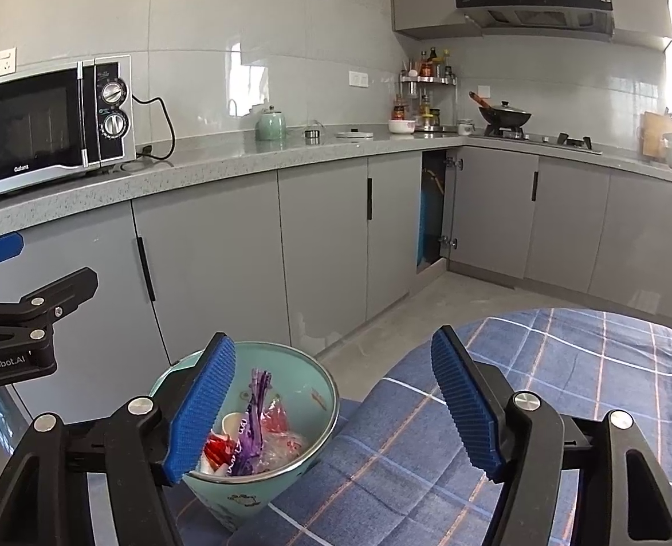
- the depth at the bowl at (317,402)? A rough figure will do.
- around 428 millimeters
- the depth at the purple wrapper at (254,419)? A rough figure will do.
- around 411 millimeters
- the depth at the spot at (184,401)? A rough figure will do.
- around 82 millimeters
